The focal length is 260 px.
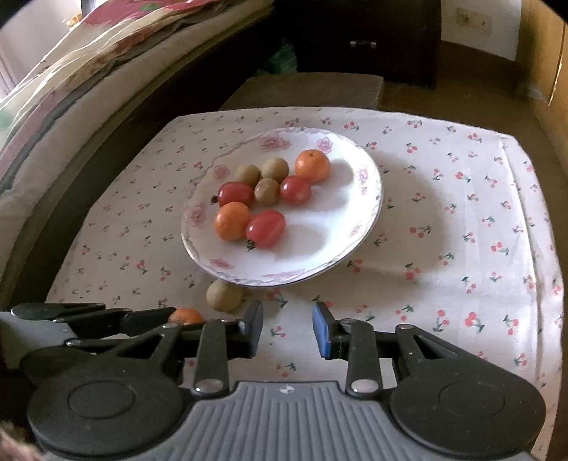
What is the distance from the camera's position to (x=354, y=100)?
1.167ft

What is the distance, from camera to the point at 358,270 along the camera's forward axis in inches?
8.21

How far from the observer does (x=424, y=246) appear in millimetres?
205

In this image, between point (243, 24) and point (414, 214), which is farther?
point (243, 24)

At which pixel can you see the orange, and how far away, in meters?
[185,316], 0.189 meters

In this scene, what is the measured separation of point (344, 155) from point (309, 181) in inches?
1.81

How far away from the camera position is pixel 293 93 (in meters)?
0.402

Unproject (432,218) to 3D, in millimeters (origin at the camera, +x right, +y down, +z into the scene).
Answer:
(134, -25, 215)

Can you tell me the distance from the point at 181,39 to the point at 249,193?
45.7cm

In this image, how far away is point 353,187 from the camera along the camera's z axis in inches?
9.32

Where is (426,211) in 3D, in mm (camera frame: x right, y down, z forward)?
(131, -32, 221)

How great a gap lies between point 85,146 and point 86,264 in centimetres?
19.6

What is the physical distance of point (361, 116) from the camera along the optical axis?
0.992 feet

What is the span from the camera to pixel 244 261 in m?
0.224

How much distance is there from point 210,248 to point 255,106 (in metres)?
0.296

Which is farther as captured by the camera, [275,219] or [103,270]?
[103,270]

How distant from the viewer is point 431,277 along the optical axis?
19.0 cm

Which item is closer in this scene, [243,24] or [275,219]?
[275,219]
